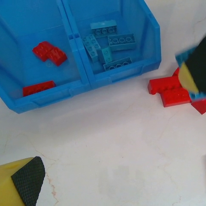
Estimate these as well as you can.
How far ahead, along the approach direction, is the blue tray at (50, 98) from the gripper fingers (centimeters)? Number only. -> 22.3
What lateral correction lines the TCP up with the blue tray at (50, 98) (centimeters)? Number only. Positive means left. -> 14.2
